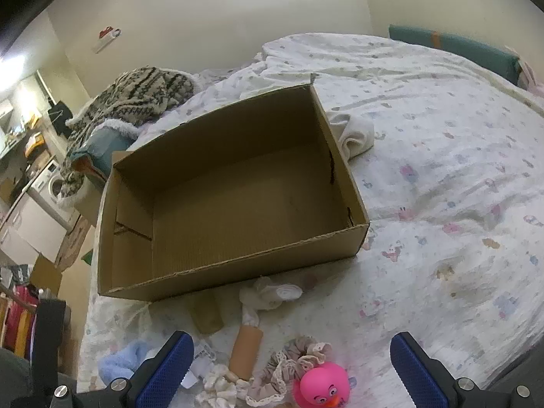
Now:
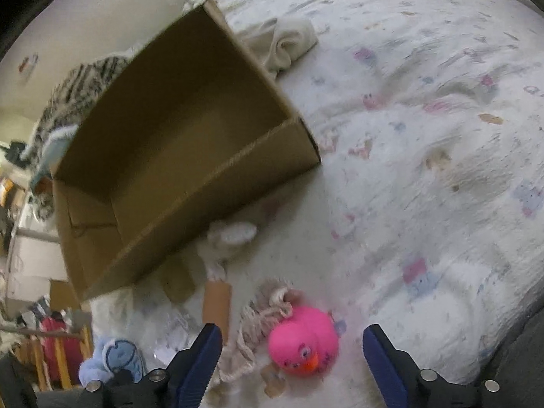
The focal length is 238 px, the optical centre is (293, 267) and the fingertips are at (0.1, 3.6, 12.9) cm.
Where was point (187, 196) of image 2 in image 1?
[257, 253]
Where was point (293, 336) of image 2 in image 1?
[325, 378]
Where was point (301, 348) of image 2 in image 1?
[331, 388]
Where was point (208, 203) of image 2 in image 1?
[266, 262]
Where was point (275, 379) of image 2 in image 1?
out of view
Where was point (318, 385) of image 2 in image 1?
out of view
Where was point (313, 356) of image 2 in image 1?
[336, 396]
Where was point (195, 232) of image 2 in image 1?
[238, 279]
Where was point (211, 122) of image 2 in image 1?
[276, 189]
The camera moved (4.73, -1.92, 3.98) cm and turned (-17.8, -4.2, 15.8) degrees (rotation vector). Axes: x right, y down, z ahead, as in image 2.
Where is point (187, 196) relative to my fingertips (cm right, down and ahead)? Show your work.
Match in image 1: (257, 253)
Lens distortion: too large to triangulate
Depth ≈ 12.5 cm
Right of the camera ≈ -6.2 cm
Down from the camera ≈ -4.1 cm
From the fingertips = (right, down, depth) − fingertips = (-6.2, -4.1, 12.5) − (0.1, 3.6, 12.9) = (-6.3, -7.7, -0.4) cm
If I closed now, would that point be between the fingertips? no
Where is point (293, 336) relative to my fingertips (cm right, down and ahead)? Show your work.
Match in image 1: (325, 378)
Lens distortion: too large to triangulate
Depth ≈ 12.3 cm
Right of the camera = (x − centre x) × depth / focal length = (293 − 293) × 12.3 / 238 = 0.0 cm
Down from the camera = (y − centre y) × depth / focal length = (336 − 267) × 12.3 / 238 = 3.6 cm
From the fingertips = (right, down, depth) − fingertips = (0.0, 3.6, 12.3) − (0.1, 3.6, 12.9) = (-0.1, 0.0, -0.6) cm
If I closed now, would that point be between the fingertips? yes
